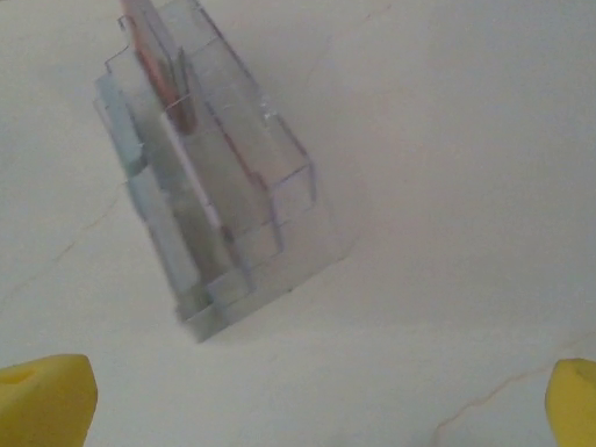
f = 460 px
Input: What distance is the point at column 227, row 73 from the camera at (millimeters)?
Output: 230
Input: What depth does the camera see the box seen at column 206, row 188 at (millimeters)?
Output: 225
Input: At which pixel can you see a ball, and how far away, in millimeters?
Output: Not in this picture
